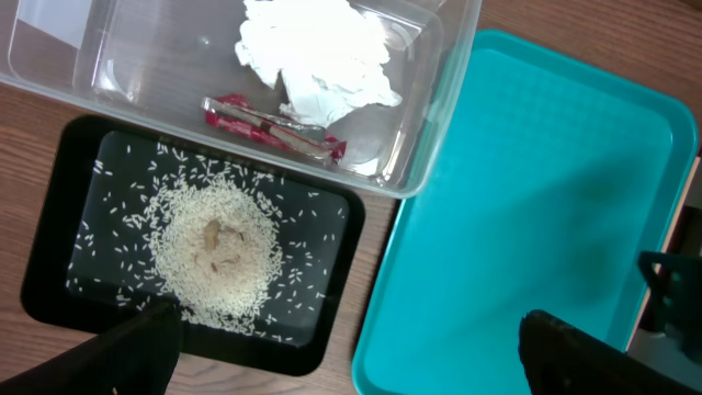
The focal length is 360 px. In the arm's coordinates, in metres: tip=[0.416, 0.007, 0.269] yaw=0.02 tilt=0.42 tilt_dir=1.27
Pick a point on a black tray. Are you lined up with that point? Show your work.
Black tray: at (59, 305)
Spot straight below the gripper: (314, 215)
Error right in the picture: about -0.244 m
Error up in the picture: about -0.086 m
Picture right, in the arm's axes = (cos(yaw), sin(yaw)) = (cos(0.02), sin(0.02)) = (1.000, 0.020)
Picture up, in the arm's axes = (-sin(yaw), cos(yaw)) = (-0.020, 1.000)
Move = error right * picture right + error up * picture up = -0.244 * (1.000, 0.020) + (-0.086) * (-0.020, 1.000) = (-0.242, -0.091) m
Target = tip + move = (0.416, 0.007) + (-0.242, -0.091) = (0.174, -0.084) m
Distance to move = sqrt((-0.242)^2 + (-0.091)^2) = 0.259 m
Lined up (within 0.02 m)? 0.259 >= 0.02, so no
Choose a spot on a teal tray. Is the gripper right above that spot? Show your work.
Teal tray: at (532, 219)
Spot straight below the gripper: (314, 215)
Error right in the picture: about 0.240 m
Error up in the picture: about -0.007 m
Picture right, in the arm's axes = (cos(yaw), sin(yaw)) = (cos(0.02), sin(0.02)) = (1.000, 0.020)
Picture up, in the arm's axes = (-sin(yaw), cos(yaw)) = (-0.020, 1.000)
Move = error right * picture right + error up * picture up = 0.240 * (1.000, 0.020) + (-0.007) * (-0.020, 1.000) = (0.240, -0.002) m
Target = tip + move = (0.416, 0.007) + (0.240, -0.002) = (0.656, 0.005) m
Distance to move = sqrt(0.240^2 + (-0.002)^2) = 0.240 m
Lined up (within 0.02 m)? 0.240 >= 0.02, so no
